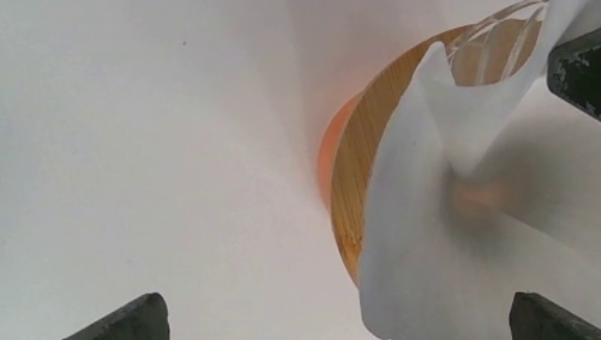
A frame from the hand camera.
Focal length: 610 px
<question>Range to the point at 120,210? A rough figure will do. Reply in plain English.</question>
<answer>The point at 120,210 sits about 32 cm away.</answer>
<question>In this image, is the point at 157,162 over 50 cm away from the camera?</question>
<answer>no</answer>
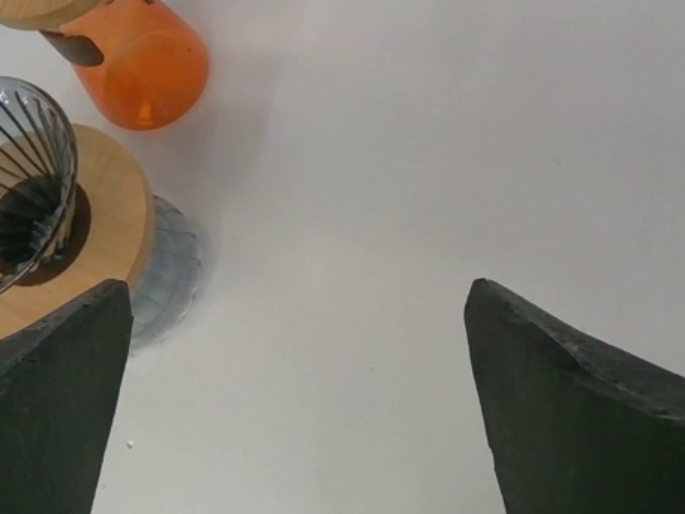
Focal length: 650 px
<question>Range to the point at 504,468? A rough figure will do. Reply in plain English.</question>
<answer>The point at 504,468 sits about 13 cm away.</answer>
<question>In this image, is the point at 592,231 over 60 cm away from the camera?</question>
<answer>no</answer>
